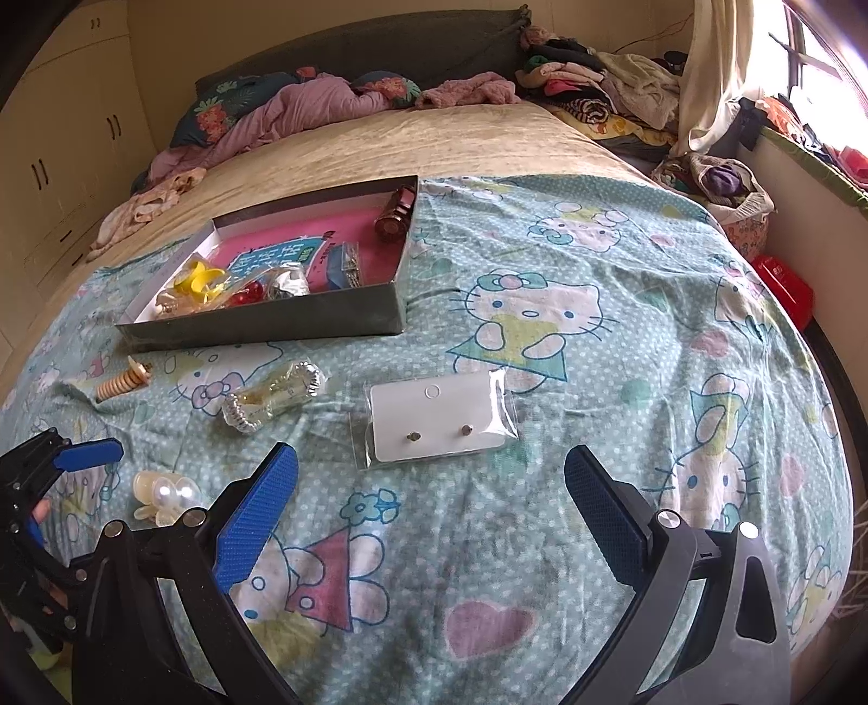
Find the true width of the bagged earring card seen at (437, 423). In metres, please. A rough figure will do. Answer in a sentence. The real-world width of the bagged earring card seen at (437, 423) is close to 0.04 m.
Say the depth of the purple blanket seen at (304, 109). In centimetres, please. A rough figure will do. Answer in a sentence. The depth of the purple blanket seen at (304, 109) is 106 cm.
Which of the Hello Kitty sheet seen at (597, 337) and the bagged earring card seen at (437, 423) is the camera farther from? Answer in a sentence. Of the Hello Kitty sheet seen at (597, 337) and the bagged earring card seen at (437, 423), the one farther from the camera is the Hello Kitty sheet.
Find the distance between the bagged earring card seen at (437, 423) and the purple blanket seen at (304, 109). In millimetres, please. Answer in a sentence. The purple blanket seen at (304, 109) lies at a distance from the bagged earring card seen at (437, 423) of about 1512 mm.
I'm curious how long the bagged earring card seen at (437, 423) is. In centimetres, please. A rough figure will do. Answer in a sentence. The overall length of the bagged earring card seen at (437, 423) works out to 7 cm.
